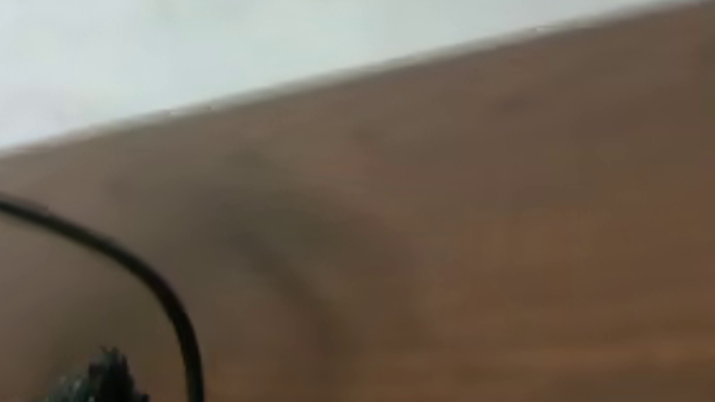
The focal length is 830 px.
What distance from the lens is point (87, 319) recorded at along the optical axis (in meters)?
0.517

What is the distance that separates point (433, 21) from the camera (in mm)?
630

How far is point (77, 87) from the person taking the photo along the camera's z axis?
76.0 centimetres

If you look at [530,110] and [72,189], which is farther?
[72,189]

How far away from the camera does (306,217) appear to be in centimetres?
51.7

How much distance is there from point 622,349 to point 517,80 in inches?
10.59

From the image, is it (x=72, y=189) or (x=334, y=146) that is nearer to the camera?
(x=334, y=146)

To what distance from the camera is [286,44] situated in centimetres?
67.9

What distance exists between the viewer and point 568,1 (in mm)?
589

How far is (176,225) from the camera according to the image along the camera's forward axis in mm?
570

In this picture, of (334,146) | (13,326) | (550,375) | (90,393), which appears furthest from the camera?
(334,146)

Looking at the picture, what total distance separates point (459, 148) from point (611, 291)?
0.581ft

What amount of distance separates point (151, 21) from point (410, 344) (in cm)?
42.2

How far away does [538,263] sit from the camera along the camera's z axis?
0.394m

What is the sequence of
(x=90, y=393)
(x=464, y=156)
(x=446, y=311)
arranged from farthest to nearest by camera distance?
(x=464, y=156)
(x=446, y=311)
(x=90, y=393)

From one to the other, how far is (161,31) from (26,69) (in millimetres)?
137

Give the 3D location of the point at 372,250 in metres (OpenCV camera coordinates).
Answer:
(0.010, 0.026, 0.461)

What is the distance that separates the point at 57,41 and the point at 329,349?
453 millimetres

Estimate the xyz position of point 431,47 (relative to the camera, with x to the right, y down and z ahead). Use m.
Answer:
(0.059, -0.121, 0.644)

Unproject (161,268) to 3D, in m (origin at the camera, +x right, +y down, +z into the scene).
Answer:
(-0.112, 0.038, 0.530)

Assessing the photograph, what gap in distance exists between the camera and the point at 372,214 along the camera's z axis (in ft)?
1.608

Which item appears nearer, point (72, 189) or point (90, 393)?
point (90, 393)

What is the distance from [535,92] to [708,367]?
26.7 centimetres
